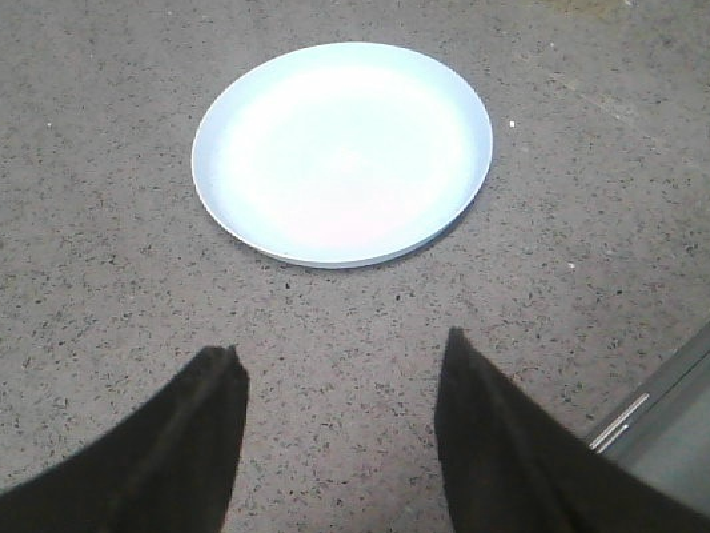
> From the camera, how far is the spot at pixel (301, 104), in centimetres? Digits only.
43.8
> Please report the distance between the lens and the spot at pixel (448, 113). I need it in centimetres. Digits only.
41.6
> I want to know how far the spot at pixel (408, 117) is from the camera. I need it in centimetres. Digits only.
42.5
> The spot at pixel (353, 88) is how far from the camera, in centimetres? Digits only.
44.2
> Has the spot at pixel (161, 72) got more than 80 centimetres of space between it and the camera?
No.
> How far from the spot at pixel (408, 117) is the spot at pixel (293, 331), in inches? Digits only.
6.6
